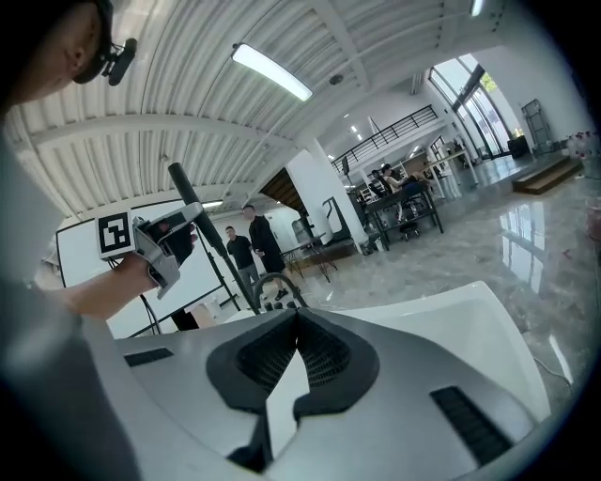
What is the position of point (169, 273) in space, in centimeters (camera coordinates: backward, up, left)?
(-18.8, -5.9, 21.6)

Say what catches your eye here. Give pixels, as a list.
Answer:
- faucet [267, 276]

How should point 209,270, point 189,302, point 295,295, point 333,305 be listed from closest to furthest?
1. point 295,295
2. point 189,302
3. point 209,270
4. point 333,305

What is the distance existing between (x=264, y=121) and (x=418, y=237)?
332.7 cm

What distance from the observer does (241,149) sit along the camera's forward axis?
2.457 meters

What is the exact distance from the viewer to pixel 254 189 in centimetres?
405.1

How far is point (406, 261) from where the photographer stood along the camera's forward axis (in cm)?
162.2

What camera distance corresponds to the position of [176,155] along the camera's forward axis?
5.409ft

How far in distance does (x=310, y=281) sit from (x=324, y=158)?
2.549 m

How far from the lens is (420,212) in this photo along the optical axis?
187.9cm

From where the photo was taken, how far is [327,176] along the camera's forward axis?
9.156 ft

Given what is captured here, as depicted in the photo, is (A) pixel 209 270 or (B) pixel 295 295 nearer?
(B) pixel 295 295

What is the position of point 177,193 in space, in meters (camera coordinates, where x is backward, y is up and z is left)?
(-2.448, 0.974, 2.612)

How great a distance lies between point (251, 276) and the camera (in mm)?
2883

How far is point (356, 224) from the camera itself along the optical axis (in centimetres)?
267.3

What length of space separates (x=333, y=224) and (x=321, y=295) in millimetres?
1979

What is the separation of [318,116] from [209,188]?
2.933m
